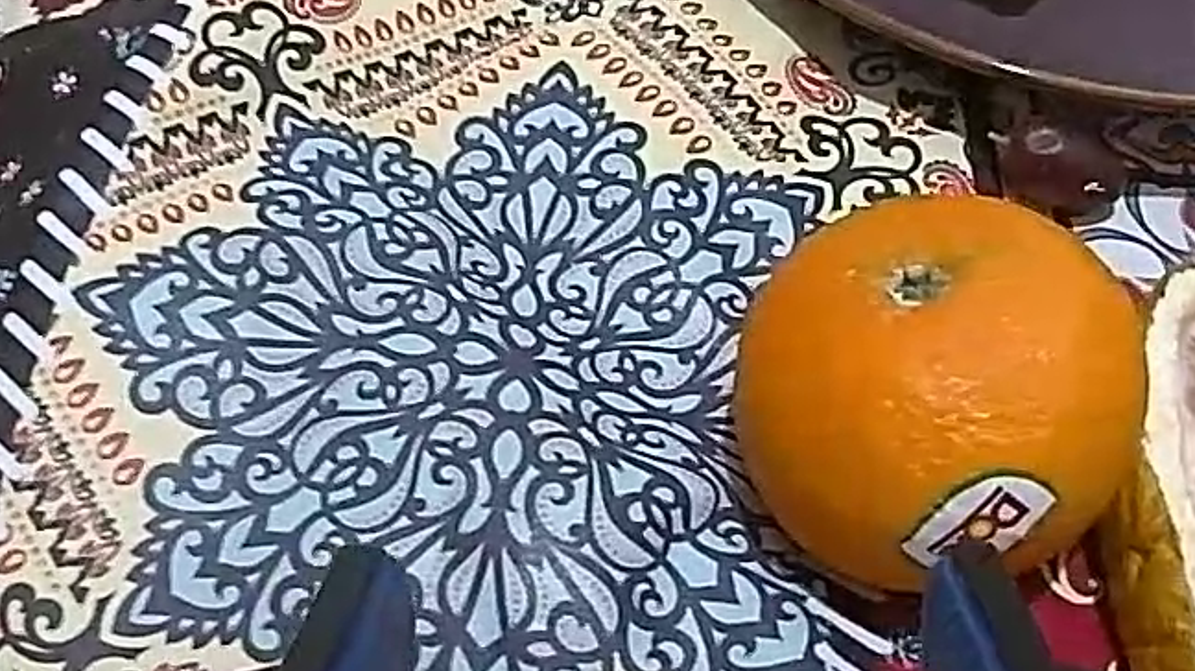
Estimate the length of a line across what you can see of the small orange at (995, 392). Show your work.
Real size ≈ 5.8 cm
Edge pixels: (736, 392), (1144, 392)
Apparent size = 1144 - 736 = 408 px
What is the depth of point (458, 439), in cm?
16.8
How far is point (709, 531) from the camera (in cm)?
17.0
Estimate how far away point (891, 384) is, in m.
0.146
